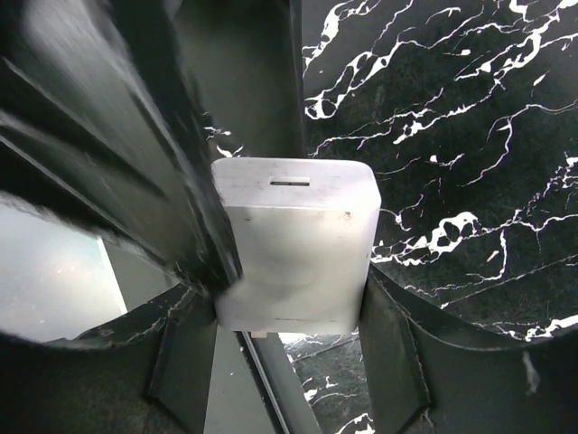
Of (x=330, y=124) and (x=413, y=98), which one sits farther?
(x=330, y=124)

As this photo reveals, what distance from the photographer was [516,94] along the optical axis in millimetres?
275

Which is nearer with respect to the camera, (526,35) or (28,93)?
(28,93)

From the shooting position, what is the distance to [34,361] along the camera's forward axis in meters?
0.04

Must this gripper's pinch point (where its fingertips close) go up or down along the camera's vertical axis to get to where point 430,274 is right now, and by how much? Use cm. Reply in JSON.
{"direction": "down", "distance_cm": 2.5}

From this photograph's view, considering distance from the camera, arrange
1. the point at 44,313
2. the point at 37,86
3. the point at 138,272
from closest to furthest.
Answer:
the point at 37,86
the point at 138,272
the point at 44,313

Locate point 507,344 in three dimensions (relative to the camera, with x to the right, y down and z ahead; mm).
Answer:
(38, 22, 63)

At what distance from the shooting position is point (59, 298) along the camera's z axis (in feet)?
1.46

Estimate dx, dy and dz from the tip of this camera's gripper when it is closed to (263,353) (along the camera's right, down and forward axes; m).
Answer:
(-0.027, 0.112, 0.201)

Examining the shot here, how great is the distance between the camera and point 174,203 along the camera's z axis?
8.0 cm

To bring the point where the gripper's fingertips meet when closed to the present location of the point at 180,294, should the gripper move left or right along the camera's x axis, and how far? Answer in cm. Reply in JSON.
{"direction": "left", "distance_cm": 3.1}

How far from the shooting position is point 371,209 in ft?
0.32

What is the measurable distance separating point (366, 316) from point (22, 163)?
107 mm

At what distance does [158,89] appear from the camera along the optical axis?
0.06m

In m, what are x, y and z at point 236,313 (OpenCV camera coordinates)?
(-0.020, 0.032, 0.123)

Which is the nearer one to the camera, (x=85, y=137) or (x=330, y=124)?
(x=85, y=137)

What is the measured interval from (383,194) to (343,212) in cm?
22.2

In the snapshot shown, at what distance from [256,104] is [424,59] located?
230mm

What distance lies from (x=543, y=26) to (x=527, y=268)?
187mm

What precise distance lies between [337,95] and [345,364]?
0.24m

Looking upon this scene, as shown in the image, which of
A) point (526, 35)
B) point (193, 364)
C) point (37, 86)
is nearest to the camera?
point (37, 86)

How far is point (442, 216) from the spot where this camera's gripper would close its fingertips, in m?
0.19

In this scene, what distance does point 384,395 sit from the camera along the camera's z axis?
99 mm

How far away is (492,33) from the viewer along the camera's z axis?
0.28 metres

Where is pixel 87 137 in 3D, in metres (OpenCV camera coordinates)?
(-0.044, -0.018, 0.076)

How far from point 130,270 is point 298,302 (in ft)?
1.11

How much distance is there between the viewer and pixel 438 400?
2.47 inches
